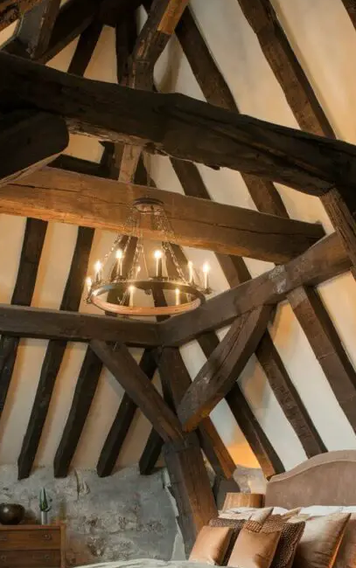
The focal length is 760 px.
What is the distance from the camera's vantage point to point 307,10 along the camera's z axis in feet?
14.9

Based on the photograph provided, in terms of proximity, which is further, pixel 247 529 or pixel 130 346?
pixel 130 346

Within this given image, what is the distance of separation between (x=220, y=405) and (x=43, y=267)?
1.98 metres

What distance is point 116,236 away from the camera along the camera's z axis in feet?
20.9

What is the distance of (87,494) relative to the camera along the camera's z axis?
7.71 m

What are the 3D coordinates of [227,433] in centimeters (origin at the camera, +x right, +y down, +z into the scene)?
(46, 137, 687)

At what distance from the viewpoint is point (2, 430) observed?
7.01 m

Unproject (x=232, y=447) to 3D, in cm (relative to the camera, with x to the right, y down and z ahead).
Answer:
(50, 151, 690)

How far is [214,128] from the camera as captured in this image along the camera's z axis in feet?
11.1

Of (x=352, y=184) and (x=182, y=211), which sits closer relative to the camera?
(x=352, y=184)

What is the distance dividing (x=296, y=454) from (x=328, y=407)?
0.77 metres

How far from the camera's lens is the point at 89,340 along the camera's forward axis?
6522 mm

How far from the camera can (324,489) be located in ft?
17.5

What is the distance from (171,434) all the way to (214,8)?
11.5 ft

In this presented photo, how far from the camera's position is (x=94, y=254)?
645cm

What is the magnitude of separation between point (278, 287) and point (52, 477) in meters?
3.51

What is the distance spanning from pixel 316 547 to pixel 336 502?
3.15ft

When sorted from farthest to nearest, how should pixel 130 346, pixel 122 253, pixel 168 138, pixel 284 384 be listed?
pixel 130 346 → pixel 284 384 → pixel 122 253 → pixel 168 138

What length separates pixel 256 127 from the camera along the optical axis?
3485mm

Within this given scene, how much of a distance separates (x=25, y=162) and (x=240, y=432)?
14.3 ft

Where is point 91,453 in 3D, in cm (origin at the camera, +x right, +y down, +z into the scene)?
(-88, 172, 763)

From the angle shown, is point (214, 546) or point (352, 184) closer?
point (352, 184)

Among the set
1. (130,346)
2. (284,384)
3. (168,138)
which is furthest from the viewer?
(130,346)
